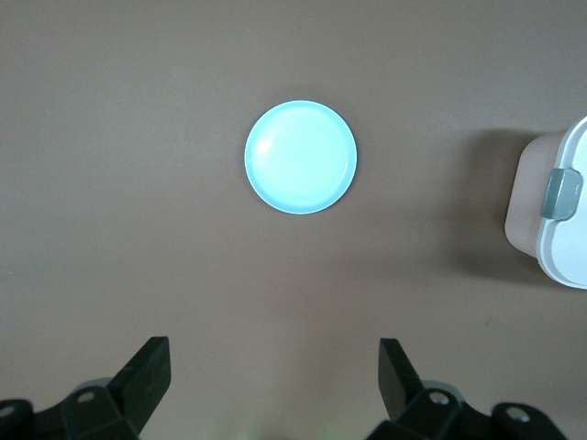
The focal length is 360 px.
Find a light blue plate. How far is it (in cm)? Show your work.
Position in the image: (300, 150)
Edges: (300, 101), (300, 214)
Apparent span = 214 − 101 = 113 px
Physical span ≈ 18.6 cm
Depth = focal length × physical span / apparent span = 360 × 18.6 / 113 = 59.3 cm
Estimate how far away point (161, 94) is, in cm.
59.6
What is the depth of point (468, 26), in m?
0.568
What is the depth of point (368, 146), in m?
0.601
